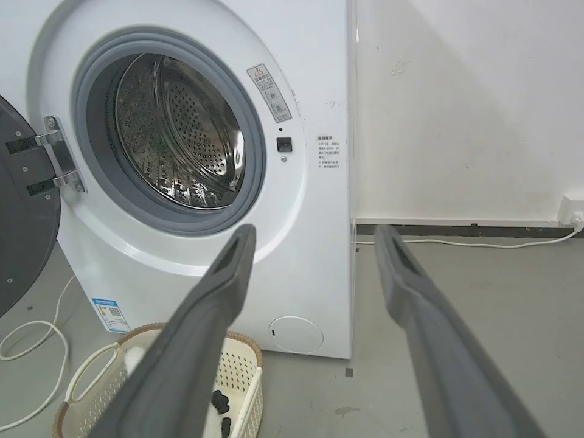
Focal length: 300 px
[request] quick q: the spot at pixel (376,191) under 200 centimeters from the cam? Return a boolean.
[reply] true
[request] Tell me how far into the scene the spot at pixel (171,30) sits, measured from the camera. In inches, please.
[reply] 16.0 inches
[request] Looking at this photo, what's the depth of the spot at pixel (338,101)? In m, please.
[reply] 0.382 meters
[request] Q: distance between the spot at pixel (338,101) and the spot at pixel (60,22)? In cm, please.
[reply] 42.6 centimeters
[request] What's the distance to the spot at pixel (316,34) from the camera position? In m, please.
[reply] 0.354 meters
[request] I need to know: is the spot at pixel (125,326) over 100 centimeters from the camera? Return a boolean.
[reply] false
